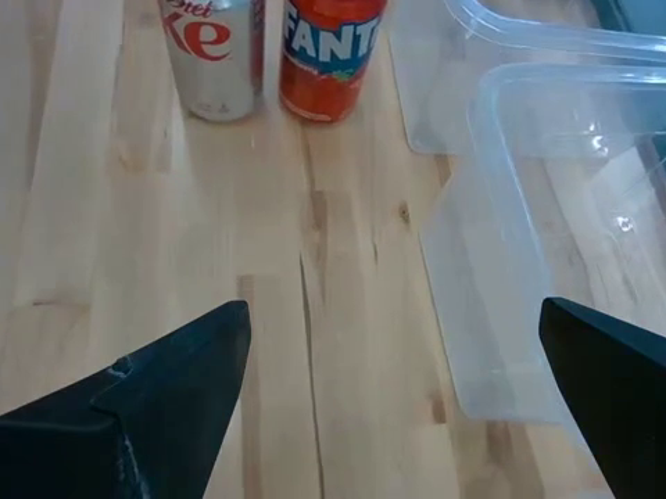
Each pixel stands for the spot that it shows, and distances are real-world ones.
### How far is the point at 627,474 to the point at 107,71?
Approximately 402mm.

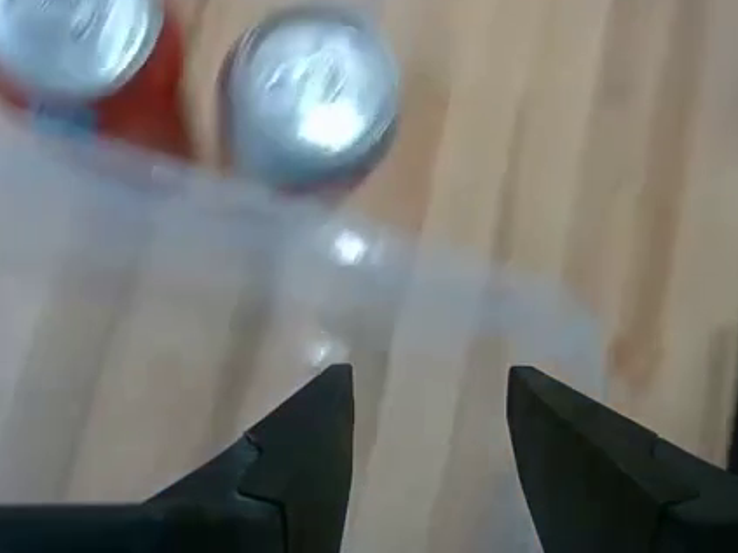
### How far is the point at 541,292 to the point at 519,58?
Approximately 141mm.

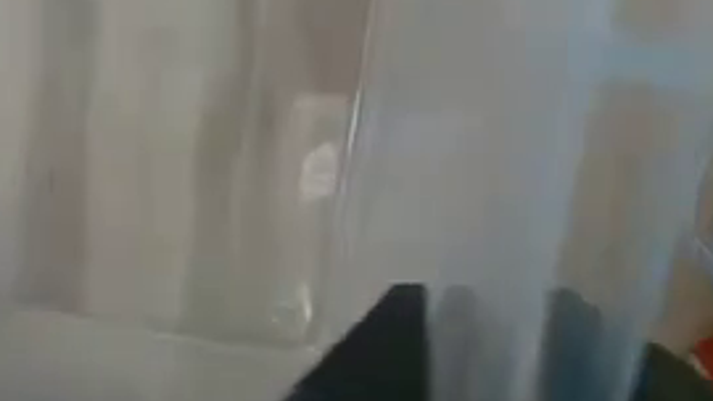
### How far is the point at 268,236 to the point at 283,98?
Approximately 38mm.

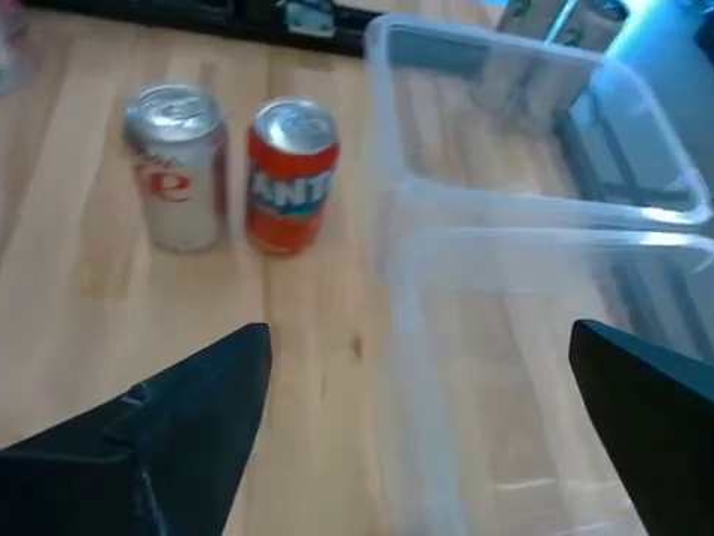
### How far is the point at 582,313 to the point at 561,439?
Approximately 131mm.

